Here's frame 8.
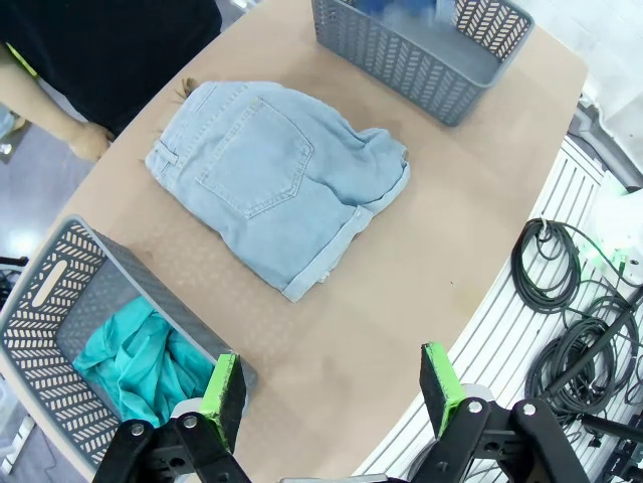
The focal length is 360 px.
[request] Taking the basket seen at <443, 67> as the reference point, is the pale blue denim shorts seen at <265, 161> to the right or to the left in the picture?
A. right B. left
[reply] B
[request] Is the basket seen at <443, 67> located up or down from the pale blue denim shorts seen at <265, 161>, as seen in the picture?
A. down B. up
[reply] B
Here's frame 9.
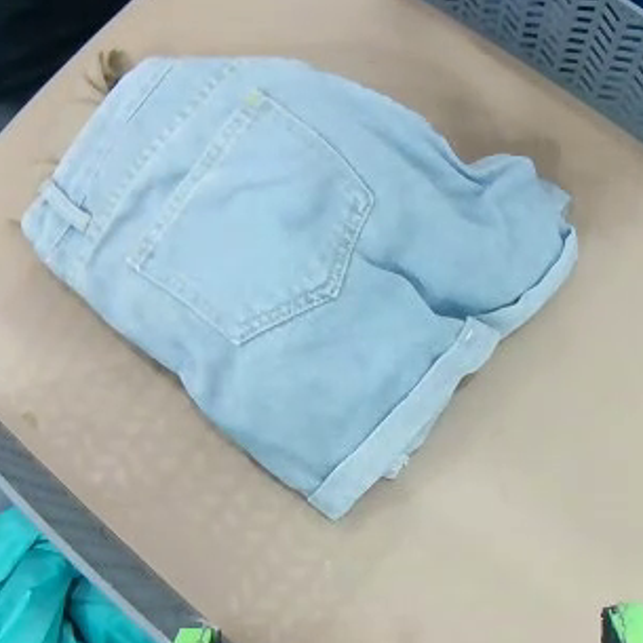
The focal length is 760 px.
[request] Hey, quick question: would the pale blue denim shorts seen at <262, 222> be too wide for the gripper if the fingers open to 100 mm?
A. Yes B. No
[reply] A
